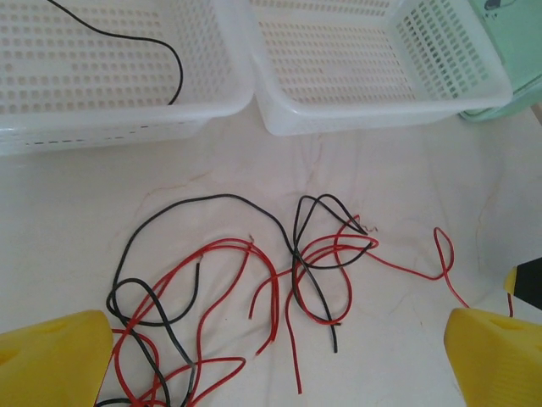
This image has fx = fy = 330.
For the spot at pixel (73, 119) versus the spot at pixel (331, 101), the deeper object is the spot at pixel (331, 101).
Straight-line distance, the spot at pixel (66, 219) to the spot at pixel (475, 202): 51.6 centimetres.
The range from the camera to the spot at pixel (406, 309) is 38.1 centimetres.
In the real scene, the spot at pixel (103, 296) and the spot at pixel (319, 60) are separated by 39.7 centimetres, point to point.
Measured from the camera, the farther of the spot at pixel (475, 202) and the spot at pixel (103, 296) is the spot at pixel (475, 202).
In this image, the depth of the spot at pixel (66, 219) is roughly 29.9 centimetres.
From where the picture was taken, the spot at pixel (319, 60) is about 46.8 centimetres away.
